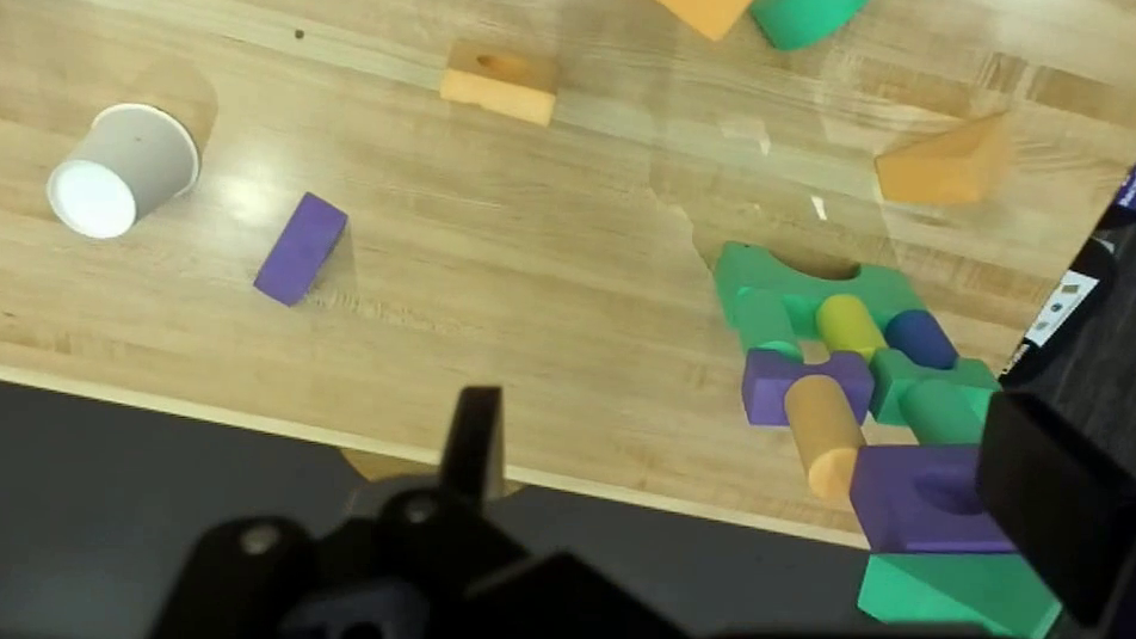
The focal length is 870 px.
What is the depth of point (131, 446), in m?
2.013
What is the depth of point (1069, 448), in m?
0.134
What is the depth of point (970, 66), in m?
0.644
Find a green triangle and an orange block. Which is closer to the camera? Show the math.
Green triangle: at (940, 589), depth: about 39.2 cm
Orange block: at (945, 171), depth: about 64.2 cm
Compare the depths: 39.2 < 64.2
Closer: green triangle
